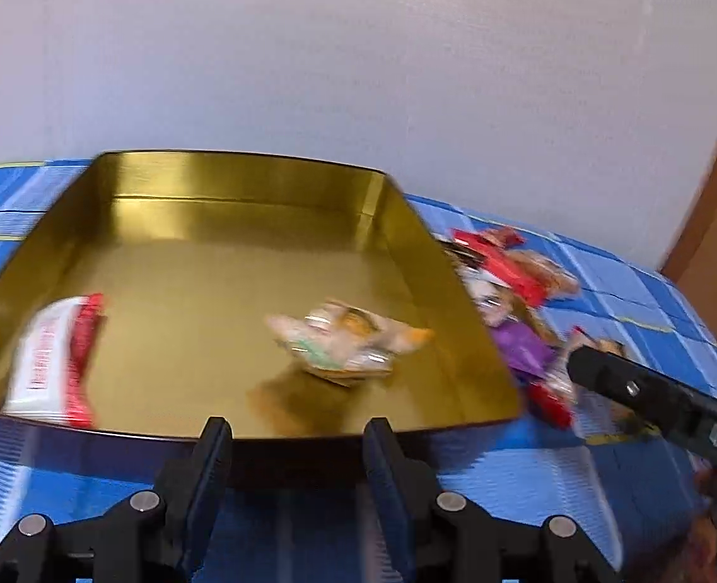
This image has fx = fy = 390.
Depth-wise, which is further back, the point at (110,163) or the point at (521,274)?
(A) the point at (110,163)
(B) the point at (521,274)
(B) the point at (521,274)
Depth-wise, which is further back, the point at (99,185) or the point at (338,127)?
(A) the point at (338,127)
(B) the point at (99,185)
(A) the point at (338,127)
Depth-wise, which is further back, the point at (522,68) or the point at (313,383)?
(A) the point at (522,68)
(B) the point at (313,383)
(A) the point at (522,68)
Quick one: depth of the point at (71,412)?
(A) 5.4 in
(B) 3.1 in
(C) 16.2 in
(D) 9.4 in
(A) 5.4 in
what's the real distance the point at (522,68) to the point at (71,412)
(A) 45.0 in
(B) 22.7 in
(B) 22.7 in
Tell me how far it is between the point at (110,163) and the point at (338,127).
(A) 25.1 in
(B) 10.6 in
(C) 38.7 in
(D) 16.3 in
(B) 10.6 in
